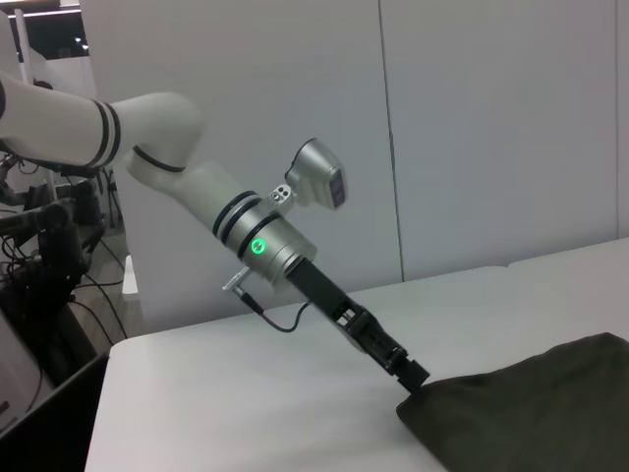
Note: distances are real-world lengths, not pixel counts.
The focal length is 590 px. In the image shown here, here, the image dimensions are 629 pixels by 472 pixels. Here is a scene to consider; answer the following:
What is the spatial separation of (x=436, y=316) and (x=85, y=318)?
4.628ft

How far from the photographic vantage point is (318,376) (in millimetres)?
646

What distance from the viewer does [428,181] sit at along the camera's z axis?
34.72 inches

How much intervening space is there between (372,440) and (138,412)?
25.4 cm

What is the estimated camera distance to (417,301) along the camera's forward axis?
820mm

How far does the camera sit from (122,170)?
2.593 ft

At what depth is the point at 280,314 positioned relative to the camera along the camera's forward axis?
2.768ft

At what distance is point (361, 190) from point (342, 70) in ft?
0.556

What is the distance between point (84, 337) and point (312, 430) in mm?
1403

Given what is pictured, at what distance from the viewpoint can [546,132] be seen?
2.971 ft

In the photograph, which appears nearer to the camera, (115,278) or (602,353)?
(602,353)

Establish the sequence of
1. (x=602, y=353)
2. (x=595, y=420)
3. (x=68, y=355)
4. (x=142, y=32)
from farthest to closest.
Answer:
(x=68, y=355) > (x=142, y=32) > (x=602, y=353) > (x=595, y=420)

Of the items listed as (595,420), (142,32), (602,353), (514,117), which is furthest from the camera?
(514,117)

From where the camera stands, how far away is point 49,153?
474 mm

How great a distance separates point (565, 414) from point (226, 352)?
0.395 metres

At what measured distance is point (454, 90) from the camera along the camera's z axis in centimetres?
85.5

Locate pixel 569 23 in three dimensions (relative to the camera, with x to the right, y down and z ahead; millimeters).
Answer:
(362, -313, 873)

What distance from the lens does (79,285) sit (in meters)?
1.767

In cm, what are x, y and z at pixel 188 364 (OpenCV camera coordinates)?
(-15.9, 15.1, 71.8)

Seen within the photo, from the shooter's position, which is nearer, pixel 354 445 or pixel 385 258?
pixel 354 445

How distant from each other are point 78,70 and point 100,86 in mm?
3836

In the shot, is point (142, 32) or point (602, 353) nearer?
point (602, 353)

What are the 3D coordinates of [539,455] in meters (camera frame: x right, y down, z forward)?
(0.169, 0.168, 0.466)
